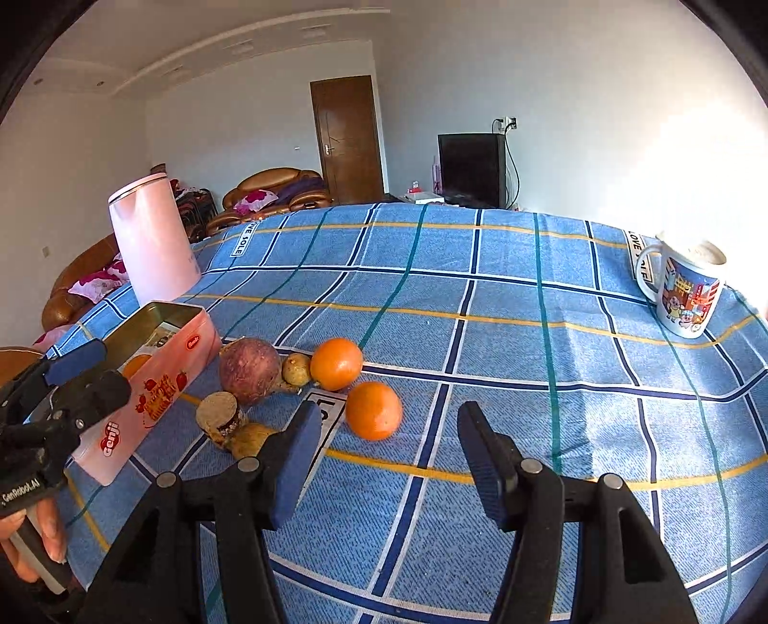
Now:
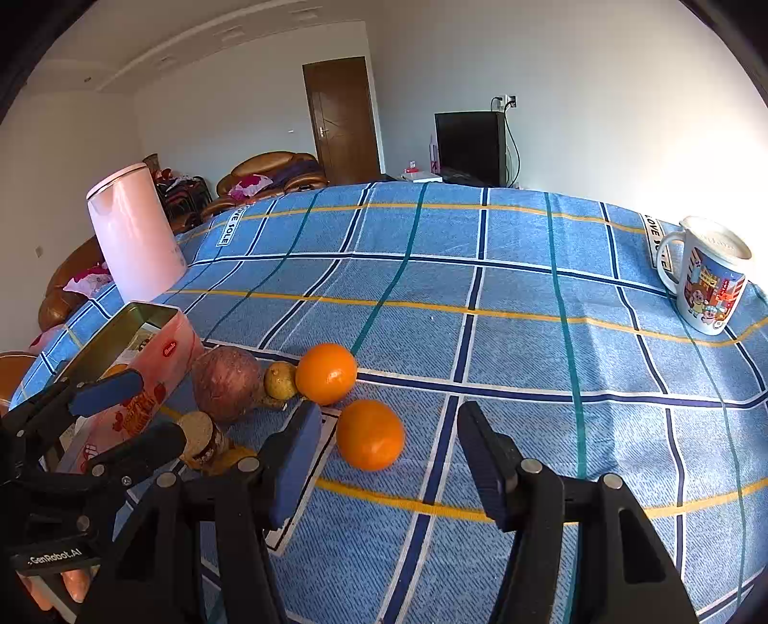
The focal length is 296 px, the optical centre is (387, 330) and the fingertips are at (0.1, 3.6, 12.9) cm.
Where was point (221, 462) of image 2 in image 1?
[243, 433]
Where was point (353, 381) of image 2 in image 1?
[359, 371]
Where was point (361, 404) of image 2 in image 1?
[366, 389]
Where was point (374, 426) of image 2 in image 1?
[376, 406]
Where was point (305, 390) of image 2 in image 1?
[318, 376]
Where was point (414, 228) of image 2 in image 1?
[415, 245]
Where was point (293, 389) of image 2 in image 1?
[307, 376]
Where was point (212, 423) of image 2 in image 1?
[236, 401]
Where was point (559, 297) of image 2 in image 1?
[542, 305]
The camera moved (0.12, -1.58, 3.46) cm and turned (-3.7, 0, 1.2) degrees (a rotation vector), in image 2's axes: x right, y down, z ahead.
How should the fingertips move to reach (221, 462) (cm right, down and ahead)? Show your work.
Same point in image 1: (243, 433)
Lens distortion: too large to triangulate
Depth by eye ≈ 12.7 cm
Right of the camera ≈ -8.8 cm
Down from the camera ≈ 7.0 cm
Offset = (right, down, depth) − fingertips = (-8.8, 7.0, 12.7) − (0.1, 3.6, 12.9) = (-8.9, 3.4, -0.2) cm
Would the fingertips close on that exact spot? no
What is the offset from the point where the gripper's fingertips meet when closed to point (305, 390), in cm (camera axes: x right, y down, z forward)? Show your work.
Same point in image 1: (318, 376)
Lens distortion: small
Without the rotation = (318, 376) rotated by (3.7, 0, -1.2) degrees = (319, 358)
Parallax in y = 358 − 390 = -32 px
Pixels from centre = 358 − 330 = 28 px
Depth = (focal length × move down − pixels from centre × move ahead) ÷ parallax = (296 × (-1.58) − 28 × 3.46) ÷ (-32) = (-467.68 − 96.88) ÷ (-32) = -564.56 ÷ (-32) = 17.6 cm
Right of the camera ≈ -5.1 cm
Down from the camera ≈ 3.7 cm
Offset = (right, down, depth) − fingertips = (-5.1, 3.7, 17.6) − (0.1, 3.6, 12.9) = (-5.2, 0.1, 4.7) cm
Would the fingertips close on that exact spot? no
